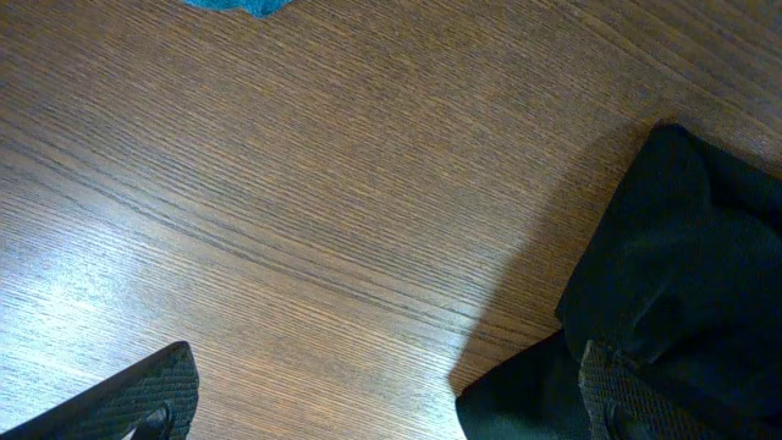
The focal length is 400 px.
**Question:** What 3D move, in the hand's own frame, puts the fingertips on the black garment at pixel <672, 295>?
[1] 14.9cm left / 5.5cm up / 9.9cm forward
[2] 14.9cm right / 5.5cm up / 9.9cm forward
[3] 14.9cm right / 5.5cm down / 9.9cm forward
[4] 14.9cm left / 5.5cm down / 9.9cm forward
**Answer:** 3

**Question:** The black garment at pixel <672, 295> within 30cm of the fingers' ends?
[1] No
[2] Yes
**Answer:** 2

